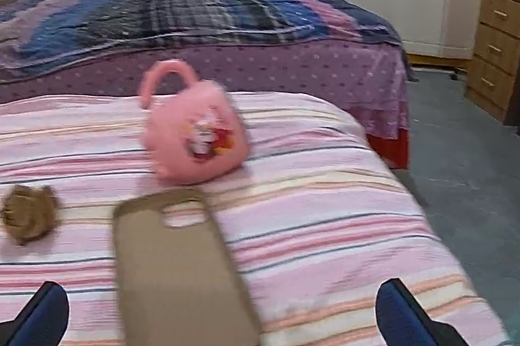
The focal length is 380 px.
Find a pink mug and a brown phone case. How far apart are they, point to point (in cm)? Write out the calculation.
Pink mug: pixel (194, 136), depth ≈ 28.3 cm
Brown phone case: pixel (187, 313), depth ≈ 20.7 cm
Difference in the image plane ≈ 10.9 cm
Depth difference = 28.3 - 20.7 = 7.6 cm
Distance = √(difference in the image plane² + depth difference²) = √(10.9² + 7.6²) = 13.3 cm
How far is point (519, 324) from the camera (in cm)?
18.3
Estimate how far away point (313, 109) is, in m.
0.416
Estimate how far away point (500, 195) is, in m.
1.084
